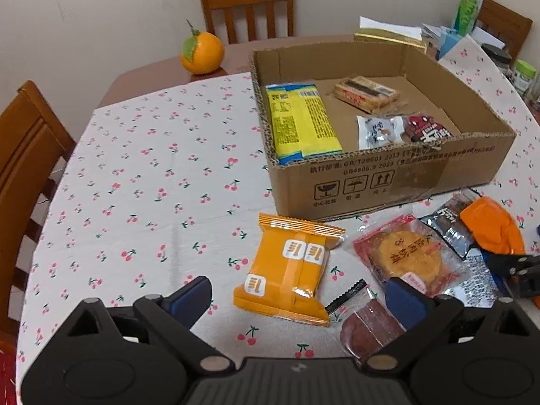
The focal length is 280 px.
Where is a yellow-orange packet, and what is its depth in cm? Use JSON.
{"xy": [290, 268], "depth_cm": 19.9}
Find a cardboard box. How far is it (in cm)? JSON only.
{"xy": [378, 184], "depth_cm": 23.1}
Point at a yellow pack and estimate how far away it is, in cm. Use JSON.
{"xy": [302, 120], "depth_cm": 29.5}
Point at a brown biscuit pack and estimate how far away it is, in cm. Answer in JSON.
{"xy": [365, 92], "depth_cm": 33.1}
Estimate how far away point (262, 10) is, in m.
0.95
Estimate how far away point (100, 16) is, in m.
0.77
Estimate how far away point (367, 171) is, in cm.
21.4
